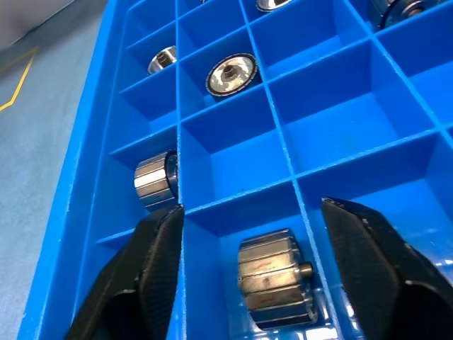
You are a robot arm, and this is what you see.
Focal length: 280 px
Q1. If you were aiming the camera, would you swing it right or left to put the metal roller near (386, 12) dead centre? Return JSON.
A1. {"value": "right"}

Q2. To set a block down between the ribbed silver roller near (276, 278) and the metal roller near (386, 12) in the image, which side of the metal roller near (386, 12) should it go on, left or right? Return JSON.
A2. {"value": "left"}

